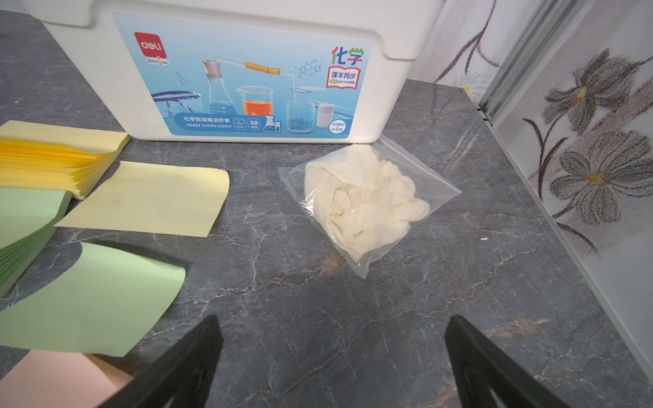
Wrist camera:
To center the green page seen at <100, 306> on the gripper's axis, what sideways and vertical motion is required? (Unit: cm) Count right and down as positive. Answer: -15.5, 4.1
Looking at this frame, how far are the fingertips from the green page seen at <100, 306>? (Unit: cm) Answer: 16.6
